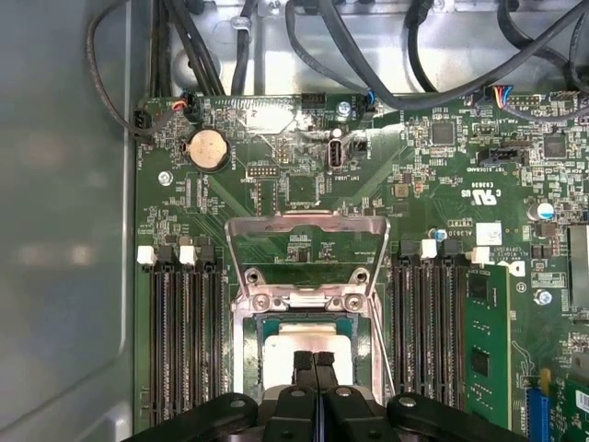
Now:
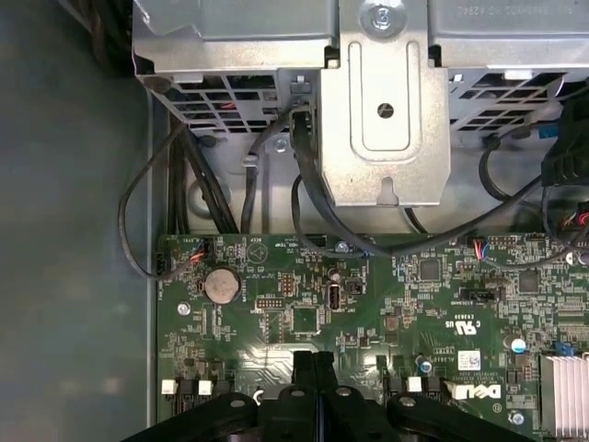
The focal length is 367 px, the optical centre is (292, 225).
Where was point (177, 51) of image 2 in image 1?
out of view
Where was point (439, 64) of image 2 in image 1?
out of view
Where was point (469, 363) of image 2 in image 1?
[489, 237]
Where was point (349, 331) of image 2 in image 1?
[352, 200]
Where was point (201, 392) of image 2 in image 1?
[182, 262]
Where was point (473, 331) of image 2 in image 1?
[493, 201]
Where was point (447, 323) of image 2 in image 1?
[463, 192]
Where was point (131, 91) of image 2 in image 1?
out of view
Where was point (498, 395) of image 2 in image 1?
[522, 273]
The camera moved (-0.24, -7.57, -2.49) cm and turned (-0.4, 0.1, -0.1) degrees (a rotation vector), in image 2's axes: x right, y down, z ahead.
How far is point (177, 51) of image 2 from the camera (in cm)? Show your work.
Same point in image 1: out of view, so can't triangulate
Depth by eye: about 14.2 cm
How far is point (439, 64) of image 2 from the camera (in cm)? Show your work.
Same point in image 1: out of view, so can't triangulate
Depth by eye: about 14.1 cm
